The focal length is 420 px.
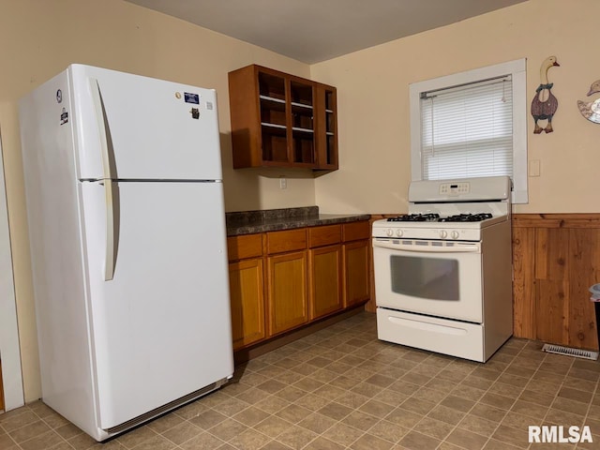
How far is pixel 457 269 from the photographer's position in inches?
103

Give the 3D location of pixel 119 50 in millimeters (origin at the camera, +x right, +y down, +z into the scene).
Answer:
(-1142, -1106, 2643)

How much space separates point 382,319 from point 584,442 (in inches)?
55.9

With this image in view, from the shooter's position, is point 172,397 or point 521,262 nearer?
point 172,397

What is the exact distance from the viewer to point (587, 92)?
8.79 ft

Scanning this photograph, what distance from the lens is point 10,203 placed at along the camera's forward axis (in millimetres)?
2236

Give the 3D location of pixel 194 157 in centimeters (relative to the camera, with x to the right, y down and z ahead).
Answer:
(-54, -35, 215)

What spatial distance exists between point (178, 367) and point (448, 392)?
4.70 feet

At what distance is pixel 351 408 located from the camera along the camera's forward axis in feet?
6.96

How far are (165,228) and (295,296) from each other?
1286mm

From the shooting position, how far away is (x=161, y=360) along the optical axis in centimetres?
203

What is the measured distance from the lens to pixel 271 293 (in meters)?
2.85

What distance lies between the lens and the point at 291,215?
3787 mm

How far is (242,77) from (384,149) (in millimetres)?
1348

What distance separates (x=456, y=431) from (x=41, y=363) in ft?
7.03

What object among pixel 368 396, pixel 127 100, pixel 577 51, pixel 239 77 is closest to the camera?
pixel 127 100

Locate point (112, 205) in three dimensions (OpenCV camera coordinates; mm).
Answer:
(-818, -84, 1827)

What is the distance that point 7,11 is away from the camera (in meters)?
2.18

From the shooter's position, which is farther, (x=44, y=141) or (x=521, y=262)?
(x=521, y=262)

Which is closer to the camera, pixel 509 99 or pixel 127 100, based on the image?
pixel 127 100

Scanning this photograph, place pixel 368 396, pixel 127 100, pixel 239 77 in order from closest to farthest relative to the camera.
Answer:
pixel 127 100 < pixel 368 396 < pixel 239 77

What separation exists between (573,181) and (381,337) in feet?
5.47

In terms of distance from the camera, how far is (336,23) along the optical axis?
122 inches
